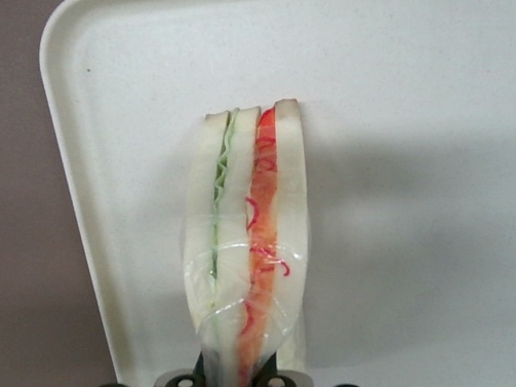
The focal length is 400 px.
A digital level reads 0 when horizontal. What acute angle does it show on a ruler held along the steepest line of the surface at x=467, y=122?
0 degrees
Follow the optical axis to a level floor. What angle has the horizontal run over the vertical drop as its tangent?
13 degrees
